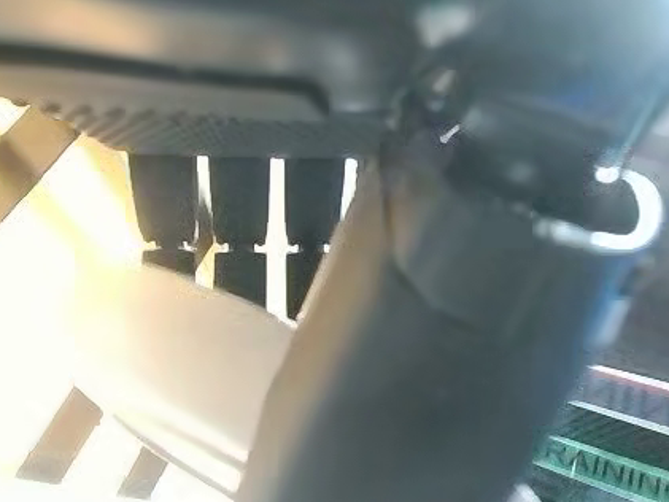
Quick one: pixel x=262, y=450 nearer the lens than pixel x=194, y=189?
yes

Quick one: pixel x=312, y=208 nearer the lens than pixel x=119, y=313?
no

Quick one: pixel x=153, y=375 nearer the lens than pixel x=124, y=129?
no

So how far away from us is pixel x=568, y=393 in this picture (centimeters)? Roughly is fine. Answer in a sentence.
I'd estimate 5cm.

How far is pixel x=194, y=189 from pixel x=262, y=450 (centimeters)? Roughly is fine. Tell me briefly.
Around 7cm, point to point.

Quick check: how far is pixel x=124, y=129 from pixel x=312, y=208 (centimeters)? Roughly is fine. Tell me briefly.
Just about 6cm.

